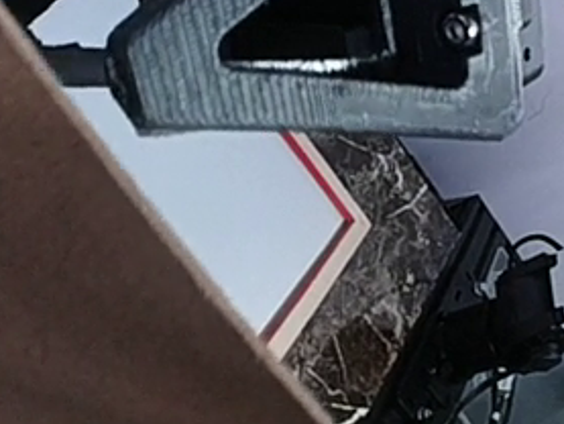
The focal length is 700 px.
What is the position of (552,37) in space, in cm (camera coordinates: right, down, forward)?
(27.3, -17.3, 65.2)

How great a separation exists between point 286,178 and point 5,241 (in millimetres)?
459

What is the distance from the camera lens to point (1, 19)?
8.9 cm

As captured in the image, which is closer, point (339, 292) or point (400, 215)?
point (339, 292)

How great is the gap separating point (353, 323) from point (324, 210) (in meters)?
0.10

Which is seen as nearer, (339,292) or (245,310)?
(245,310)

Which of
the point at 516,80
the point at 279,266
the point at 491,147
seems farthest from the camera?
the point at 491,147

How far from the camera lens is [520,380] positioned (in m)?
0.71

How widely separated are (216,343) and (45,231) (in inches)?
1.26

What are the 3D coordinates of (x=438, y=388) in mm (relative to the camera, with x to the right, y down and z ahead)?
(139, 157, 598)

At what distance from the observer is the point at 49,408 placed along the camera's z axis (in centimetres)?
13.2

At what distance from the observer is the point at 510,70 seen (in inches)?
5.20

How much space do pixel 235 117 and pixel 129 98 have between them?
0.02 m

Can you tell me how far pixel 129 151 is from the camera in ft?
1.54

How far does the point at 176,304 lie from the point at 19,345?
4.0 cm

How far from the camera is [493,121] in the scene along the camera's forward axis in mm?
135

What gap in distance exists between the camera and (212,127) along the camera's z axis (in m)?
0.11

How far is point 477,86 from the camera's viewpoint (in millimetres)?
131

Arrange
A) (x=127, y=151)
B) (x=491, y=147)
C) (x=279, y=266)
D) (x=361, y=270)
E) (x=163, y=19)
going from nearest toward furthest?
(x=163, y=19) < (x=127, y=151) < (x=279, y=266) < (x=361, y=270) < (x=491, y=147)

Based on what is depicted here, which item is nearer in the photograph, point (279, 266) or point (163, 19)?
point (163, 19)

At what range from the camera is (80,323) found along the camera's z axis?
11.4cm

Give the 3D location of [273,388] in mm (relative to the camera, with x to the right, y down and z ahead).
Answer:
(-1, 28, 107)
